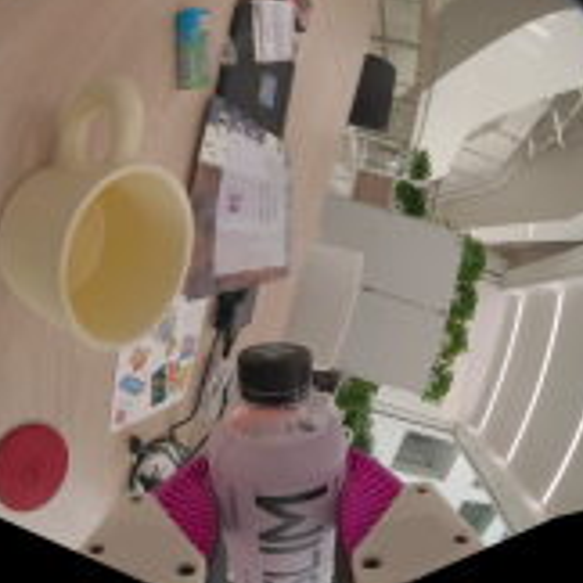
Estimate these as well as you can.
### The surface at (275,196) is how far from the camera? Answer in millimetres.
About 450 mm

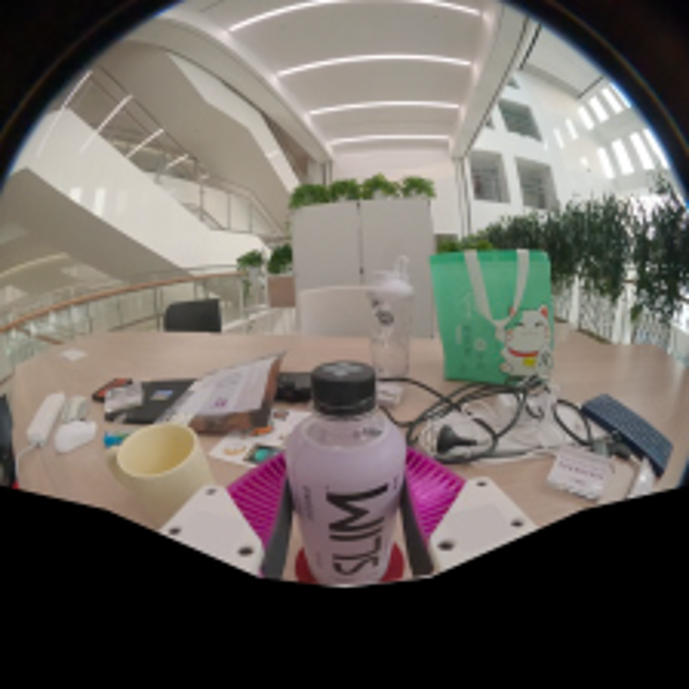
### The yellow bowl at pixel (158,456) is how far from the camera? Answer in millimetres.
About 217 mm

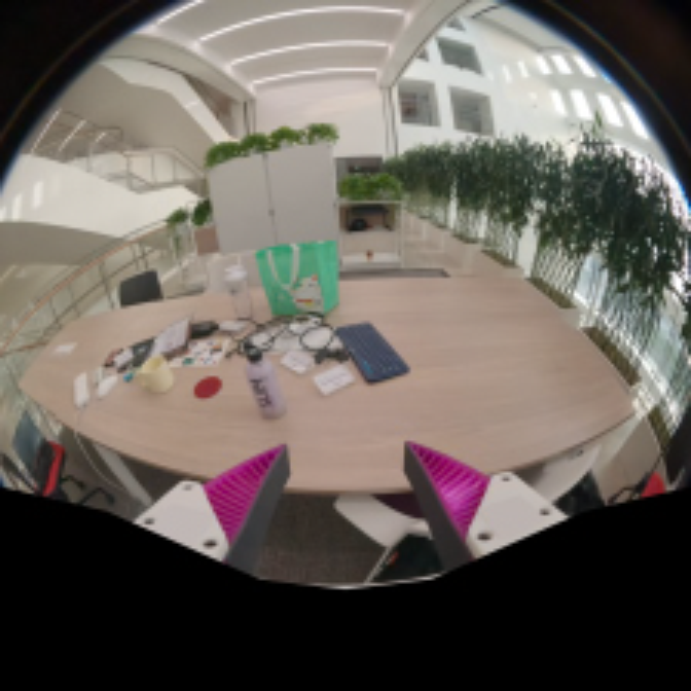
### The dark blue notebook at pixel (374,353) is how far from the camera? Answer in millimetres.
About 778 mm

